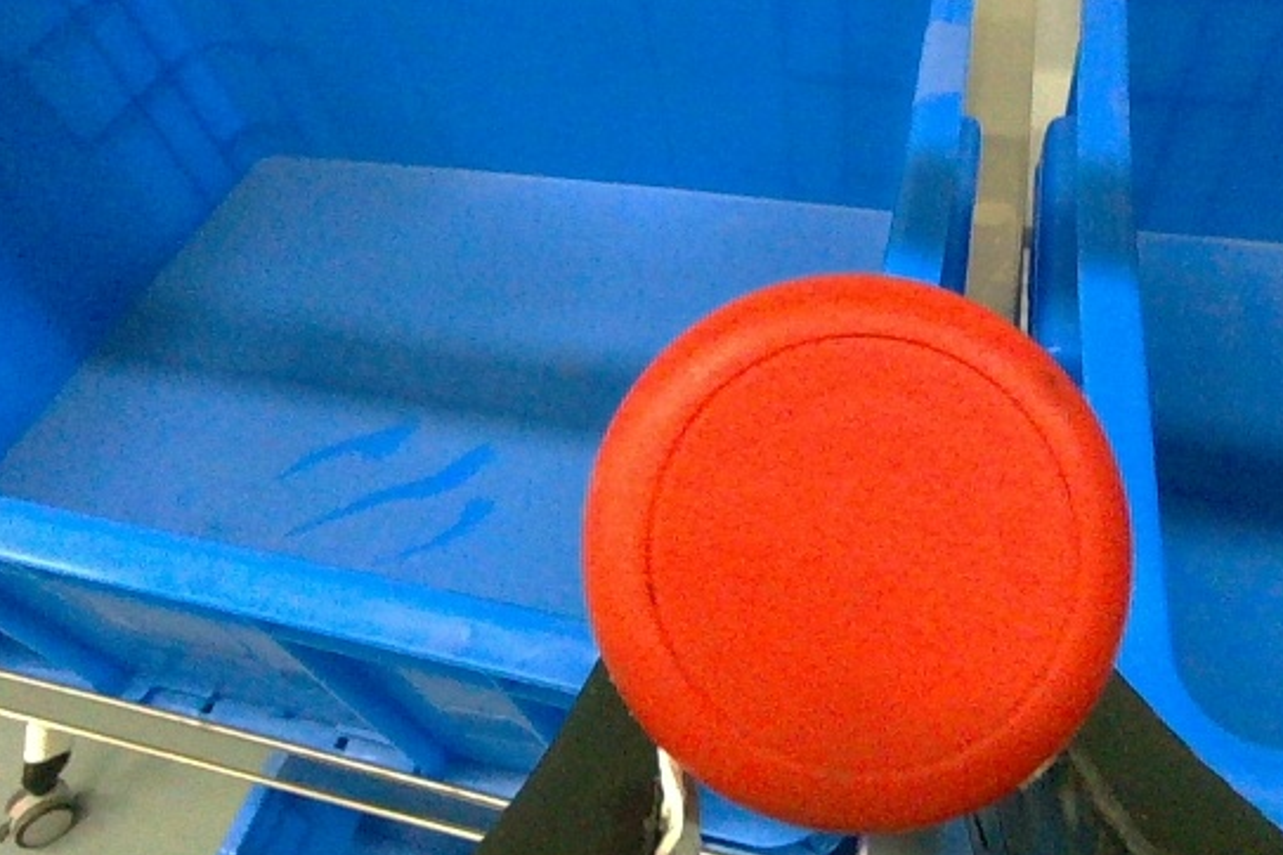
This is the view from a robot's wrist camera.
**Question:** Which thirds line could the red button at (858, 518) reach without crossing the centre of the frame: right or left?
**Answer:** Right.

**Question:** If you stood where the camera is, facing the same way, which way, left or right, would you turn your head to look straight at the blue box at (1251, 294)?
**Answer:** Right.

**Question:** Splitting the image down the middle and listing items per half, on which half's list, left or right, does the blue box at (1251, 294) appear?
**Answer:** Right.

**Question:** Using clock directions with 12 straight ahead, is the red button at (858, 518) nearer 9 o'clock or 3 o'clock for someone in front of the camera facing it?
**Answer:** 9 o'clock.

